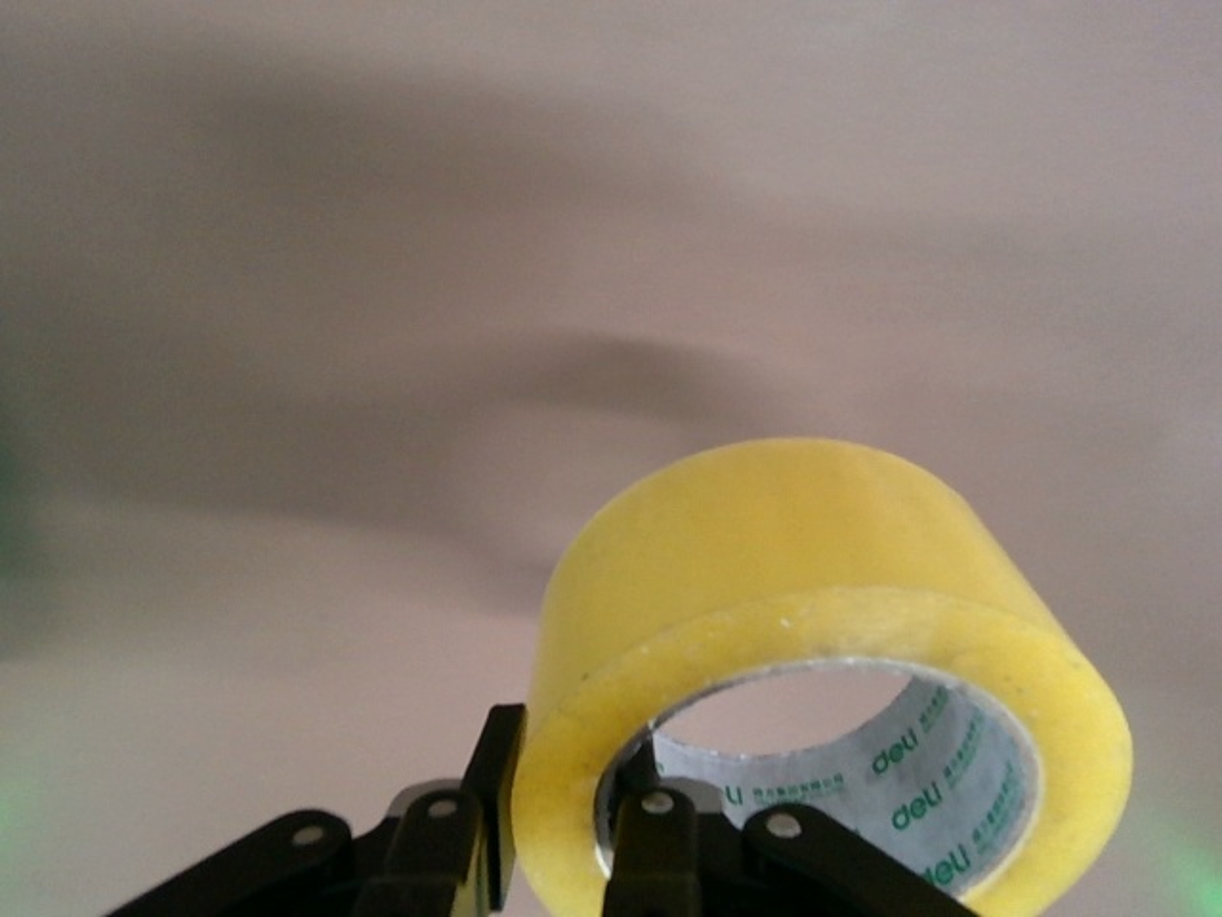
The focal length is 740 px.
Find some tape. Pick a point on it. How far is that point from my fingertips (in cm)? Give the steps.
Where the fingertips would meet: at (570, 746), depth ≈ 16.4 cm
Tape: at (760, 558), depth ≈ 11.2 cm
Forward = object depth - fingertip depth = 11.2 - 16.4 = -5.2 cm
Right of the fingertips ≈ 3.2 cm
Down from the fingertips ≈ -4.8 cm
Straight-line distance = √(forward² + right² + down²) = √((-5.2)² + 3.2² + (-4.8)²) = 7.8 cm
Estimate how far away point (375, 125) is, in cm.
20.5
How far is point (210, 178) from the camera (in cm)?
20.9
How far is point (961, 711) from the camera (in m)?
0.15
